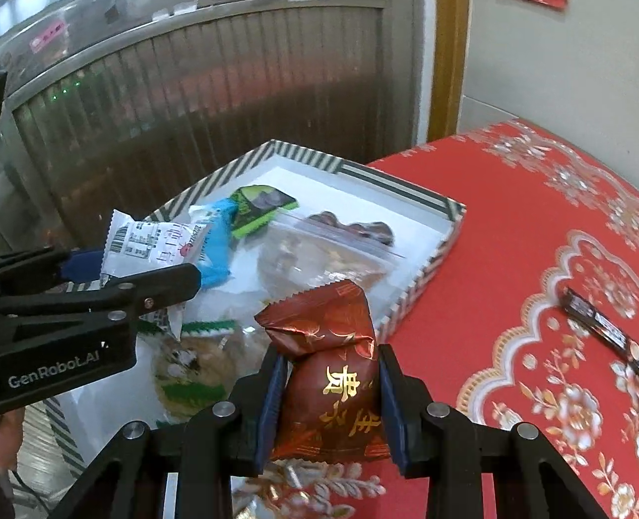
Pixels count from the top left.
[request] I want the one farther from the camera, pixel (425, 372) or pixel (393, 392).
[reply] I think pixel (425, 372).
[request] Any idea how far pixel (425, 372) is from pixel (341, 177)?
[reply] It's about 19.9 cm.
[request] Tell me the distance from the viewpoint to pixel (415, 489).
[reply] That's 12.3 cm.
[request] Would you say pixel (205, 219) lies more than 54 cm from where the camera is? (Y/N)
[reply] N
[request] Depth estimate for pixel (190, 132), please.
[reply] Its depth is about 38.1 cm.
[request] Find the distance between pixel (459, 233) and the camera.
[reply] It's about 25.6 cm away.
[request] Next, the distance between pixel (393, 392) and pixel (205, 219).
[reply] About 20.6 cm apart.
